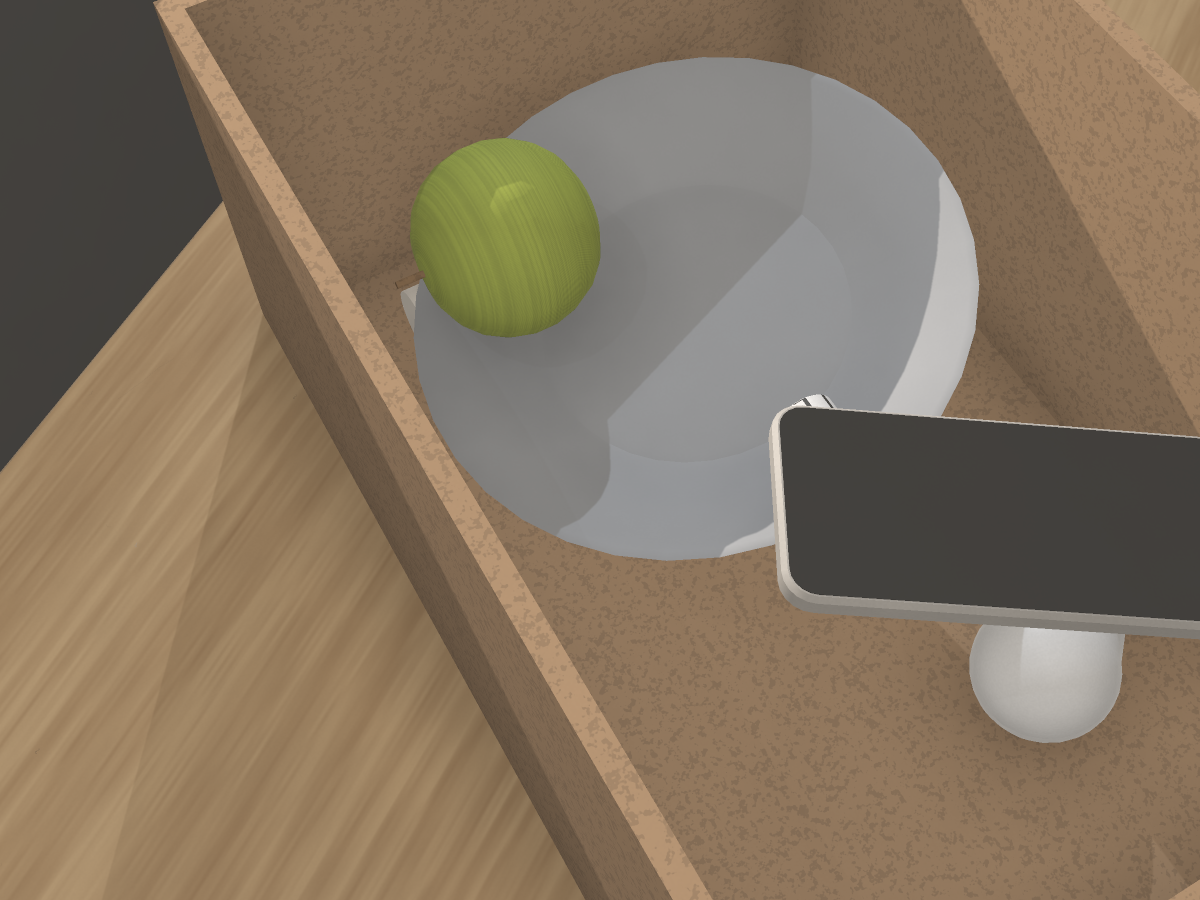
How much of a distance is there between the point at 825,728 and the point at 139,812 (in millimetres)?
240

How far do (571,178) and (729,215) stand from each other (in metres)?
0.075

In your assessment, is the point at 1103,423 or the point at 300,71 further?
the point at 1103,423

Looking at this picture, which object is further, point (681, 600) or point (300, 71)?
point (681, 600)

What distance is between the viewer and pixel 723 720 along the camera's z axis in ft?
1.690

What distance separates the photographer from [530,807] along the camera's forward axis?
1.650 feet

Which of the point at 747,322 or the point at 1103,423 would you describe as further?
the point at 1103,423

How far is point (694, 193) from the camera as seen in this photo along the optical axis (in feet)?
1.763

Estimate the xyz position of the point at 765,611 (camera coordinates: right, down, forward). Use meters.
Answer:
(0.061, 0.059, 0.536)

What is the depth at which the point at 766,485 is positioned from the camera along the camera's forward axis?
479 millimetres

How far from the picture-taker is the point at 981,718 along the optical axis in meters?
0.515

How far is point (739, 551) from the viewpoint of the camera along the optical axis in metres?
0.459

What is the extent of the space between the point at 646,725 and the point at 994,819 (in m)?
0.123

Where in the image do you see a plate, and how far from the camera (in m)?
(710, 305), 0.518 m

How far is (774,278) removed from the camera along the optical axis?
517mm

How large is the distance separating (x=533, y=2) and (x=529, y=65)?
3.0cm

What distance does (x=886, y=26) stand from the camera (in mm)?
560

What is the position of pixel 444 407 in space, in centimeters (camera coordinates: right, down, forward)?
(-5.4, -1.5, 50.1)
